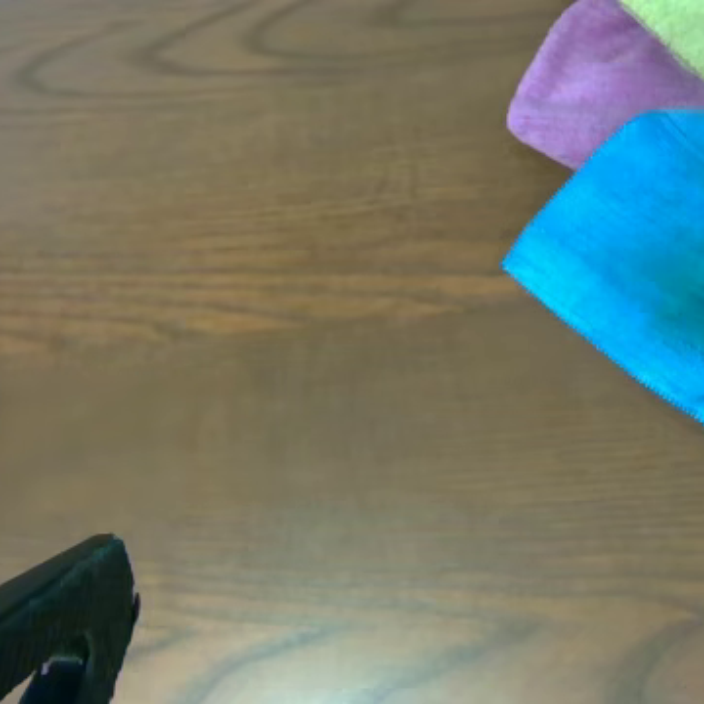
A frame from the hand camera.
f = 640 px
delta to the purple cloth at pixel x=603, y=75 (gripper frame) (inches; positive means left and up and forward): (-4, 2, 15)
